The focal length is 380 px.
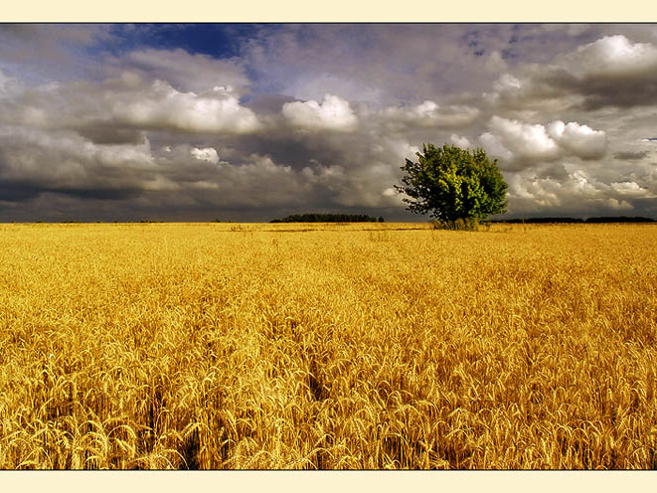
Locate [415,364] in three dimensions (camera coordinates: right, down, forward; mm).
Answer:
(954, 1293, 4181)

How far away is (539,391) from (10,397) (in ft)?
16.5

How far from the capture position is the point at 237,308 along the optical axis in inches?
252

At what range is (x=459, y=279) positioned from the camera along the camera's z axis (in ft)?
33.0

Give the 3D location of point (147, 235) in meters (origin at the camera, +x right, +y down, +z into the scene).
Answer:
(-18.10, -1.13, 36.77)

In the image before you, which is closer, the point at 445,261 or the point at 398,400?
the point at 398,400

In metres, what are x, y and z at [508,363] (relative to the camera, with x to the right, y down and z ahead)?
(2.01, 1.31, 4.32)

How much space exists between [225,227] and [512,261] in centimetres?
5826

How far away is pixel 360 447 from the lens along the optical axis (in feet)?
9.42

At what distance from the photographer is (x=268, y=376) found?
4.16 metres

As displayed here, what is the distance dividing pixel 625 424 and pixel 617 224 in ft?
302

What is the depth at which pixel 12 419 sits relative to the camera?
9.80 feet

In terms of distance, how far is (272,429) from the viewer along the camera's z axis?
118 inches

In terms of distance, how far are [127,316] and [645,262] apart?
15.8 m

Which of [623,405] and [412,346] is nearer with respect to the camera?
[623,405]

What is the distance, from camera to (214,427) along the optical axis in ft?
10.2

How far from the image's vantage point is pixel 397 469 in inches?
105

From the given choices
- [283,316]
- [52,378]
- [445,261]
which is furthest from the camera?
[445,261]

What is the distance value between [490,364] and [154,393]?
3635 mm

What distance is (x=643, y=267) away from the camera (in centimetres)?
1195

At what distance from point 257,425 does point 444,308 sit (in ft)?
15.5

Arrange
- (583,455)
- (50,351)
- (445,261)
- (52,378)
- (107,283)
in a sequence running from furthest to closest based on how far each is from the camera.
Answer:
(445,261), (107,283), (50,351), (52,378), (583,455)

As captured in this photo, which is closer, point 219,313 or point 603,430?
point 603,430
